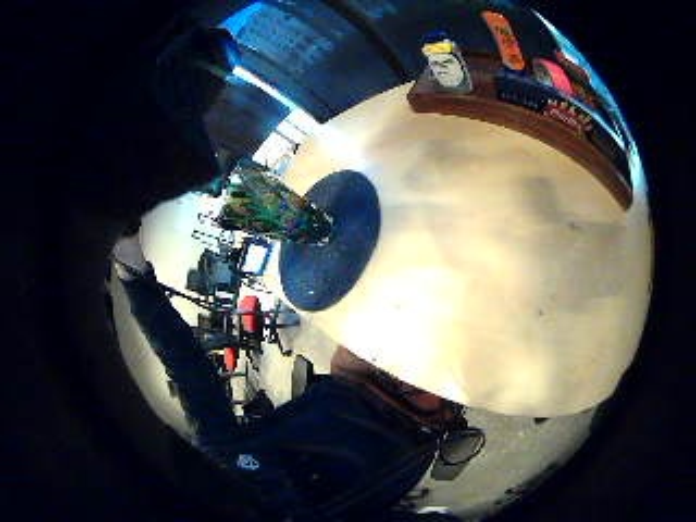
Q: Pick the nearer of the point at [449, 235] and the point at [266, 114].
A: That's the point at [449, 235].
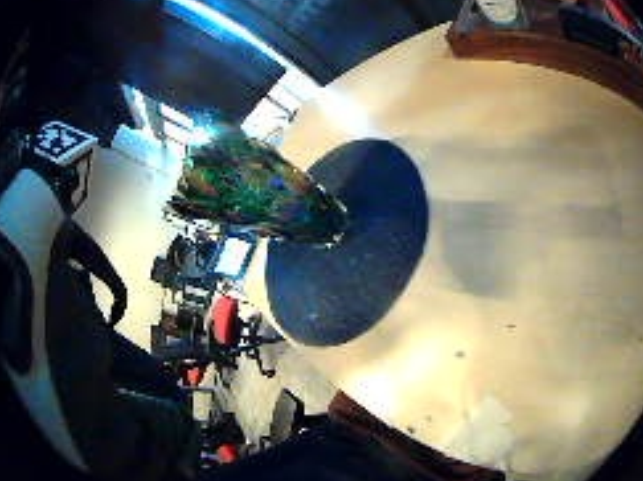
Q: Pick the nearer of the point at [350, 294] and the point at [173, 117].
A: That's the point at [350, 294].
